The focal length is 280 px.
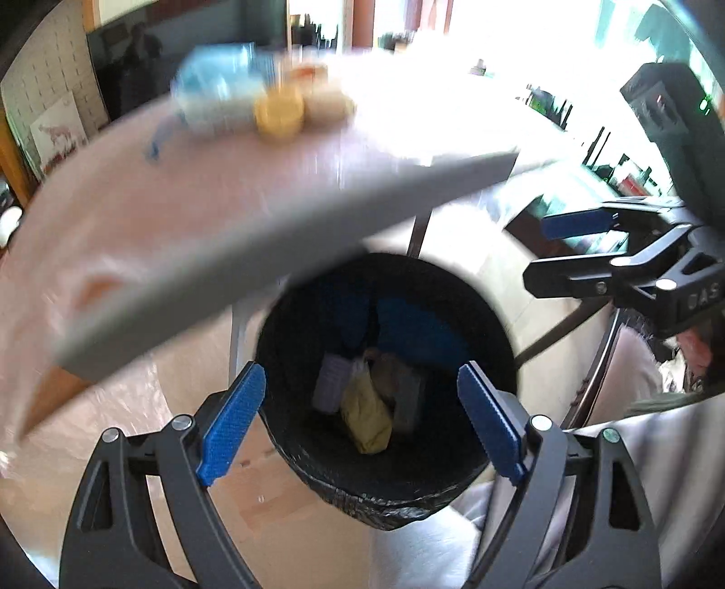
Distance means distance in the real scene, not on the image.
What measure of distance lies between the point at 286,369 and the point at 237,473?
262 millimetres

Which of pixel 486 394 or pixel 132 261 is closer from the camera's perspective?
pixel 486 394

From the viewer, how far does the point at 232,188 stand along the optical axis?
0.469 feet

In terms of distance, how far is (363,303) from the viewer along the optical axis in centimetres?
30.3

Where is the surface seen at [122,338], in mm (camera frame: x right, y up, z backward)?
(-100, -18, -85)

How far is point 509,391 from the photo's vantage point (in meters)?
0.216

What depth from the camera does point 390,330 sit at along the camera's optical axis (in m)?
0.325

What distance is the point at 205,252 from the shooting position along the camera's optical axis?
3.70 inches

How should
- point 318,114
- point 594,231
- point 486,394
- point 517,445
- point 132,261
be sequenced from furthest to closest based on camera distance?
point 318,114
point 594,231
point 132,261
point 486,394
point 517,445

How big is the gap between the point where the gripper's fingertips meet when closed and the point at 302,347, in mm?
166

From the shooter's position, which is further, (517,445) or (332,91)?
(332,91)

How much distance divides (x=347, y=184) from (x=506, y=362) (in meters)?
0.208

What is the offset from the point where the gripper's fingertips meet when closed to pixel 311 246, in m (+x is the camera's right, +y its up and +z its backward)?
(-0.020, 0.056, 0.013)

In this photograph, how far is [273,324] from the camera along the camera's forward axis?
243 mm

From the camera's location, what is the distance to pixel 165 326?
0.097 metres

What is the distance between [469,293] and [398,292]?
0.245ft

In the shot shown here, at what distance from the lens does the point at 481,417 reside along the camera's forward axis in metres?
0.088

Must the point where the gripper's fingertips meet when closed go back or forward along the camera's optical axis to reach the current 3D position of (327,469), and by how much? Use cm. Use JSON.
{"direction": "forward", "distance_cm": 5.5}

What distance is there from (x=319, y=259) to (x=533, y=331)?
1.069 m

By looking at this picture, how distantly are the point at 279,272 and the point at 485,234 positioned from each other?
440 mm

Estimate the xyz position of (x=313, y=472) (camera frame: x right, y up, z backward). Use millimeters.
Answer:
(-33, -127, -169)

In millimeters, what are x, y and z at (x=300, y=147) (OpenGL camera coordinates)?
(-40, 102, -169)

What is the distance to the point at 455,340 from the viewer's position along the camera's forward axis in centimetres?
28.8

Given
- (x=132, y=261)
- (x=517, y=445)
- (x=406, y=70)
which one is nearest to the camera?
(x=517, y=445)

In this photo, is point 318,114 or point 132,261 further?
point 318,114

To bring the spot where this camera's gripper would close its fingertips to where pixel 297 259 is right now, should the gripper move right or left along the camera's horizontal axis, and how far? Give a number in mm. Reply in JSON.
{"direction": "left", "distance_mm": 26}

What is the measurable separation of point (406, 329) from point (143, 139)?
38.4 centimetres
